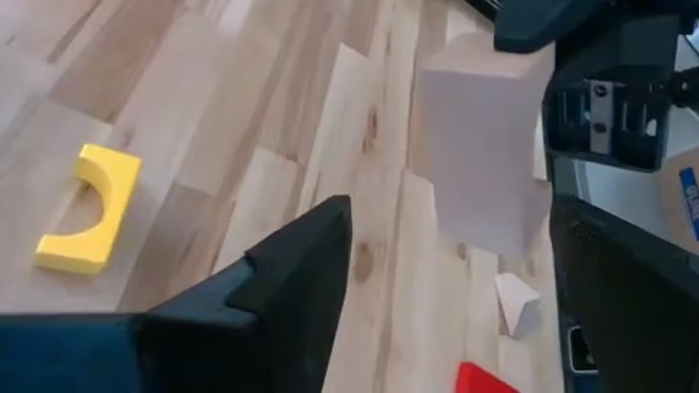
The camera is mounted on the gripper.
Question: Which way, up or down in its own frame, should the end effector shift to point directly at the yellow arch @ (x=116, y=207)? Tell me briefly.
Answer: You'd move down.

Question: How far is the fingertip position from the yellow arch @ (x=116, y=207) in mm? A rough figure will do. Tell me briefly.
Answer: 218 millimeters.

